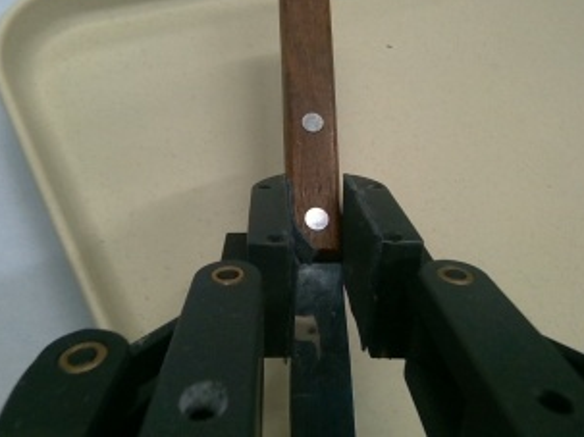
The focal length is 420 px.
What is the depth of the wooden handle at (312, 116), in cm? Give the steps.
Real size ≈ 1.2 cm
Endpoints: (283, 118), (333, 116)
Apparent size = sqrt((333 - 283)^2 + (118 - 116)^2) = 50 px
Depth = focal length * real size / apparent size = 420 * 1.2 / 50 = 10.1 cm
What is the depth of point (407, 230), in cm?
7.9
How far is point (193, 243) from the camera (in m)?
0.12
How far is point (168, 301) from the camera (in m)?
0.12
